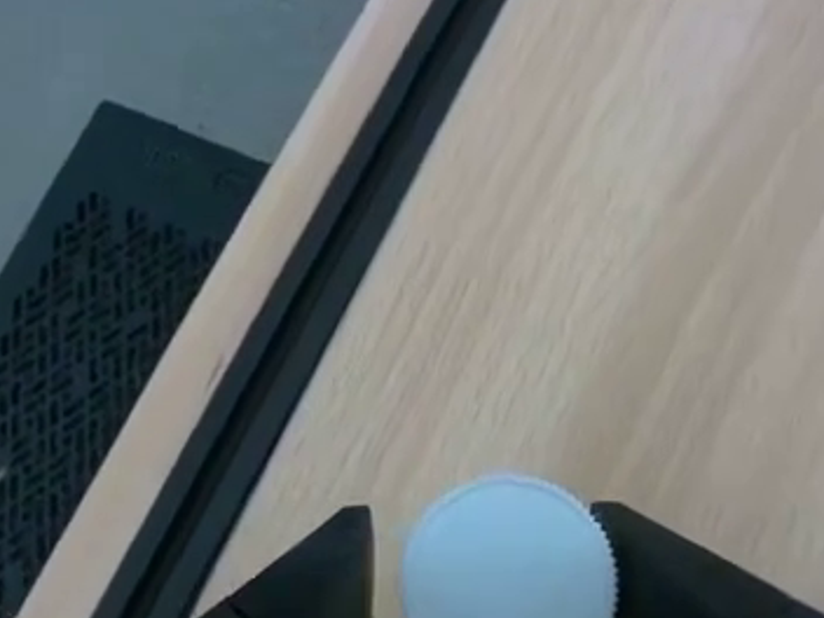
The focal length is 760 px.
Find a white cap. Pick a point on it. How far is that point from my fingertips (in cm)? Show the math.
Where the fingertips would meet: at (480, 540), depth ≈ 11.0 cm
White cap: at (509, 565), depth ≈ 8.7 cm
Ahead = object depth − fingertip depth = 8.7 − 11.0 = -2.3 cm
Right of the fingertips ≈ 0.1 cm
Down from the fingertips ≈ -0.1 cm
Straight-line distance = √(ahead² + right² + down²) = √((-2.3)² + 0.1² + (-0.1)²) = 2.3 cm
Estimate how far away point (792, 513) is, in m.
0.148
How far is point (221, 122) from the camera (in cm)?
113.6
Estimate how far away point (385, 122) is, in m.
0.189
